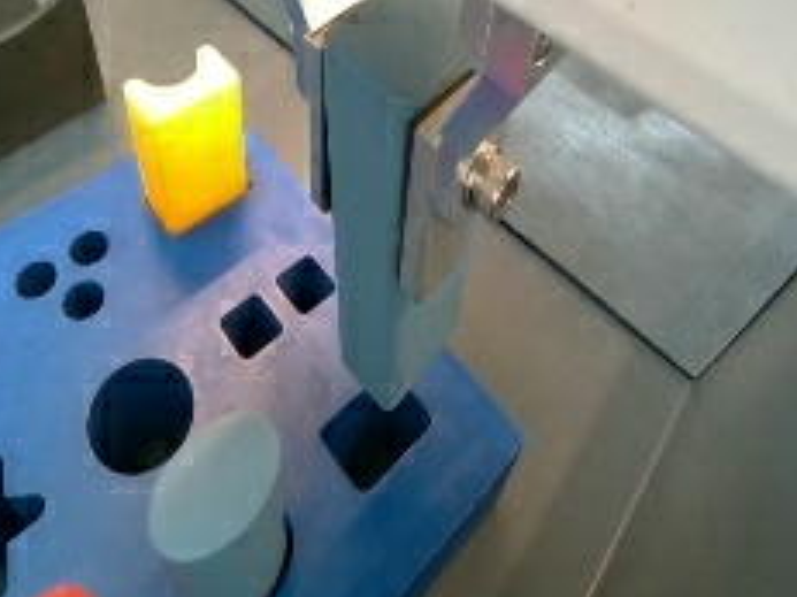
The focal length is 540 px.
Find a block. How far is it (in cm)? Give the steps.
Position in the image: (188, 143)
Opposite edges: (139, 152), (240, 128)
Size in pixels = √((240 - 139)² + (152 - 128)²) = 104 px
Real size ≈ 4.9 cm
Distance = focal length × real size / size in pixels = 540 × 4.9 / 104 = 25.4 cm
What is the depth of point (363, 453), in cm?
27.1
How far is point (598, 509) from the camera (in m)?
0.274
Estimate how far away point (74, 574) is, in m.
0.193
